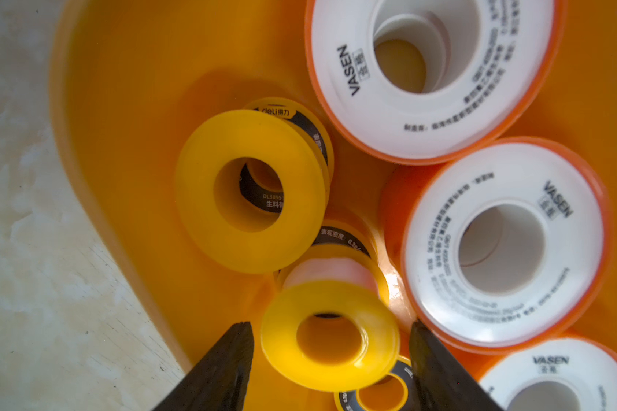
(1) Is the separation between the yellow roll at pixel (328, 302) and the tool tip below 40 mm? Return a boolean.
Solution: True
